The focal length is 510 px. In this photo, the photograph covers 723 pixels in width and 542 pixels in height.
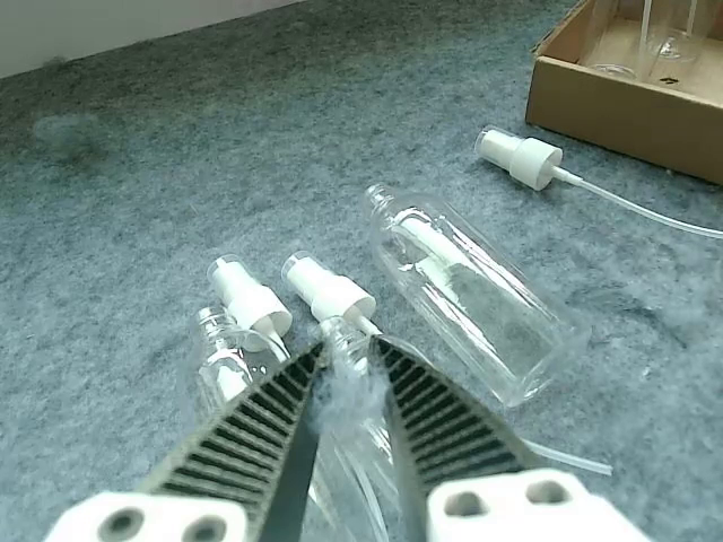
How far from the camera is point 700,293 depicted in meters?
0.222

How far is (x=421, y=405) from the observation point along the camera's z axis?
0.342 feet

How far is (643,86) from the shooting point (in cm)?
24.7

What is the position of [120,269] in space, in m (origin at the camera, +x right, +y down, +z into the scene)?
(-0.120, 0.001, 0.255)

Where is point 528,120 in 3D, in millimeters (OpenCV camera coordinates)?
(97, -87, 299)

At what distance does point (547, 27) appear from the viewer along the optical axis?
36.9cm

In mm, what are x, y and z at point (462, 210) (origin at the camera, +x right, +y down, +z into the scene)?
(52, -30, 262)

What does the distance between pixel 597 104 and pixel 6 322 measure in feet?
1.020

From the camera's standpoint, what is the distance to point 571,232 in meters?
0.248

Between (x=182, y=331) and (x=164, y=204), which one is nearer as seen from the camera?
(x=182, y=331)

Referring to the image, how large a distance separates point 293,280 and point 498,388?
0.098 metres

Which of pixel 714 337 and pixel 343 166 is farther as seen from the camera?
pixel 343 166

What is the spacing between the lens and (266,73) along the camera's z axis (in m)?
0.357

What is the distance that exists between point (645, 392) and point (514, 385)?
4.9cm

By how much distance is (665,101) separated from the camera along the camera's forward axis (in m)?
0.245

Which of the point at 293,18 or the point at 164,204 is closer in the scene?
the point at 164,204

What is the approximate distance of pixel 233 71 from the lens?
0.362 metres

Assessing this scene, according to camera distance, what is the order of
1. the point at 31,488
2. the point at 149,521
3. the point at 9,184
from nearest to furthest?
the point at 149,521
the point at 31,488
the point at 9,184

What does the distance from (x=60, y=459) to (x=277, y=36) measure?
1.044ft

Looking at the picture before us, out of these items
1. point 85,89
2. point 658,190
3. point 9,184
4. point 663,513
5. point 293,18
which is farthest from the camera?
point 293,18

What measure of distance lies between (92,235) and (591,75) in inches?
10.67

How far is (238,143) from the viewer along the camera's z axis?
311mm

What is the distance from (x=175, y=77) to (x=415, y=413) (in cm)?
34.0
